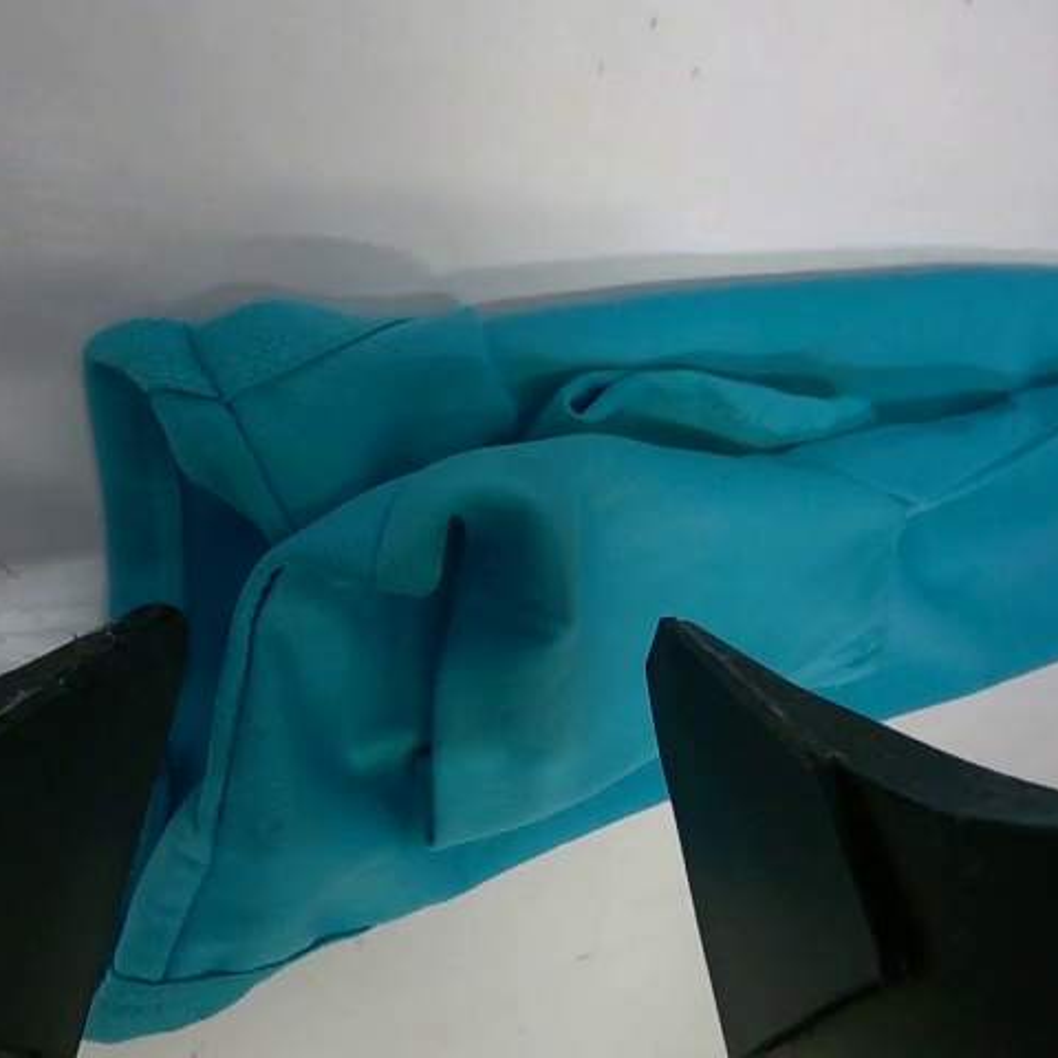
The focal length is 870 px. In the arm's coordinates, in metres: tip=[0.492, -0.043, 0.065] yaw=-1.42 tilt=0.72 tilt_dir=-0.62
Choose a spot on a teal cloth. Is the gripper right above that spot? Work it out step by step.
Teal cloth: at (426, 530)
Where the gripper would land: (377, 603)
Offset right in the image ≈ -0.001 m
Offset up in the image ≈ 0.020 m
Image right, in the arm's axes = (cos(yaw), sin(yaw)) = (cos(-1.42), sin(-1.42)) = (0.150, -0.989)
Image up, in the arm's axes = (-sin(yaw), cos(yaw)) = (0.989, 0.150)
Move = offset right × image right + offset up × image up = -0.001 × (0.150, -0.989) + 0.020 × (0.989, 0.150) = (0.020, 0.004) m
Goal = tip + move = (0.492, -0.043) + (0.020, 0.004) = (0.512, -0.039) m
Distance to move = √(0.020² + 0.004²) = 0.02040 m
Lined up (within 0.02 m)? 0.02040 ≥ 0.02, so no
